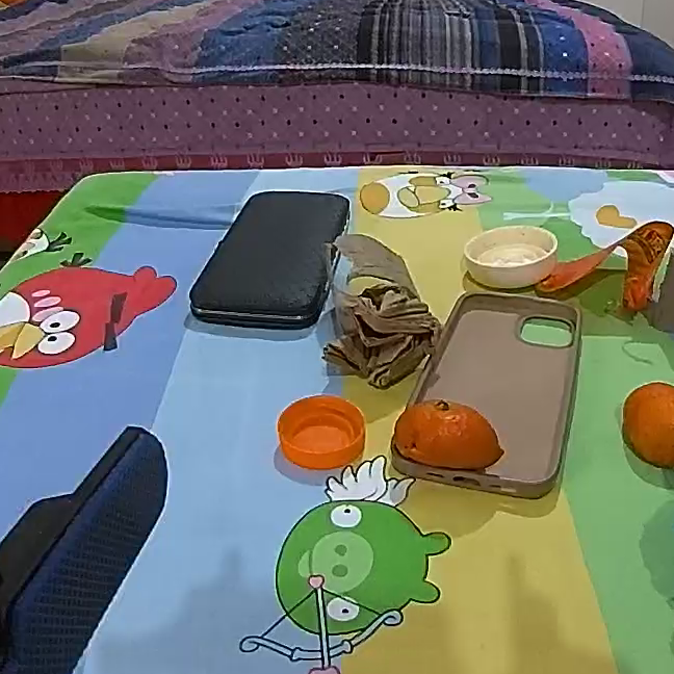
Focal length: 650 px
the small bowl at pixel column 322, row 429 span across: 0.04 m
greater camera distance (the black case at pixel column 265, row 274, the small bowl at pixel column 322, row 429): The black case
